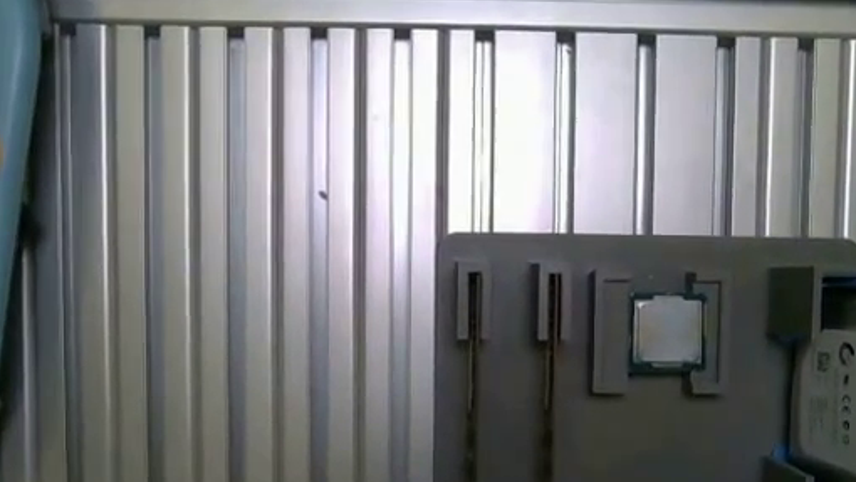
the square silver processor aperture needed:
3.3 centimetres
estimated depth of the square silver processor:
30.7 centimetres
